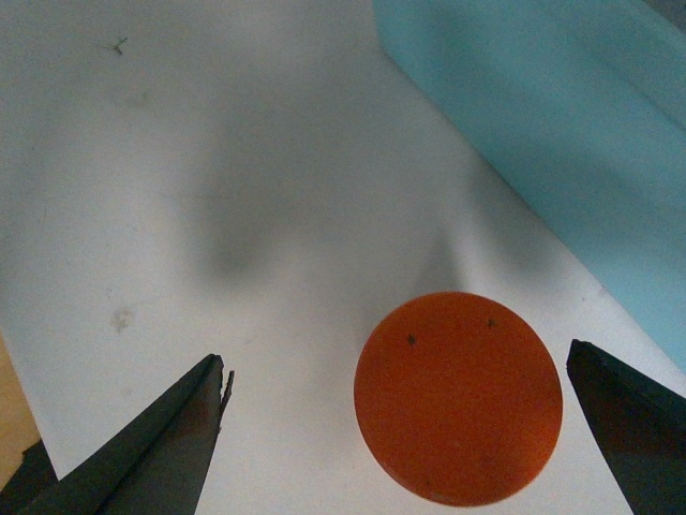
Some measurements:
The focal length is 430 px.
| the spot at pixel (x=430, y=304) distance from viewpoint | 3.7 inches. |
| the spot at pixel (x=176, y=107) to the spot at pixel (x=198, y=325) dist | 4.3 inches. |
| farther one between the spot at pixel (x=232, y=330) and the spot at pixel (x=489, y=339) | The spot at pixel (x=232, y=330). |
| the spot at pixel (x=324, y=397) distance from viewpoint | 6.7 inches. |
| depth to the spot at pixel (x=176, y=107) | 8.3 inches. |
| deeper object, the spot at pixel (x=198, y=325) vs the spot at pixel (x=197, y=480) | The spot at pixel (x=198, y=325). |
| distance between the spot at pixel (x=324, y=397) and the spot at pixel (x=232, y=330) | 1.9 inches. |
